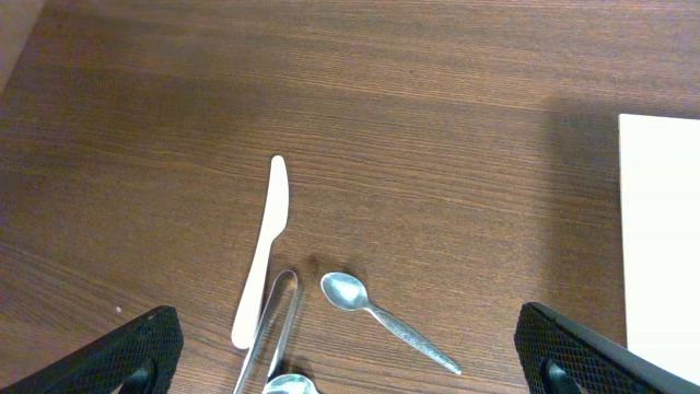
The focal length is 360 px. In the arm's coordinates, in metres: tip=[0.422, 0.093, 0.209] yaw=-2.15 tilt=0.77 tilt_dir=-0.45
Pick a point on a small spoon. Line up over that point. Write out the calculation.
Small spoon: at (376, 312)
Spot straight below the gripper: (381, 313)
Offset right in the picture ≈ -0.004 m
Offset up in the picture ≈ 0.001 m
Picture right, in the arm's axes = (cos(yaw), sin(yaw)) = (cos(-2.15), sin(-2.15)) = (-0.547, -0.837)
Picture up, in the arm's axes = (-sin(yaw), cos(yaw)) = (0.837, -0.547)
Move = offset right × picture right + offset up × picture up = -0.004 × (-0.547, -0.837) + 0.001 × (0.837, -0.547) = (0.003, 0.003) m
New position = tip + move = (0.422, 0.093) + (0.003, 0.003) = (0.425, 0.096) m
Distance to move = √(0.003² + 0.003²) = 0.004 m
Lined up to begin with (within 0.02 m)? 0.004 < 0.02, so yes
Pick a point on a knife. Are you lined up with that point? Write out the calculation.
Knife: at (263, 252)
Spot straight below the gripper: (381, 313)
Offset right in the picture ≈ -0.109 m
Offset up in the picture ≈ 0.053 m
Picture right, in the arm's axes = (cos(yaw), sin(yaw)) = (cos(-2.15), sin(-2.15)) = (-0.547, -0.837)
Picture up, in the arm's axes = (-sin(yaw), cos(yaw)) = (0.837, -0.547)
Move = offset right × picture right + offset up × picture up = -0.109 × (-0.547, -0.837) + 0.053 × (0.837, -0.547) = (0.104, 0.062) m
New position = tip + move = (0.422, 0.093) + (0.104, 0.062) = (0.526, 0.155) m
Distance to move = √(0.104² + 0.062²) = 0.121 m
Lined up (within 0.02 m)? 0.121 ≥ 0.02, so no
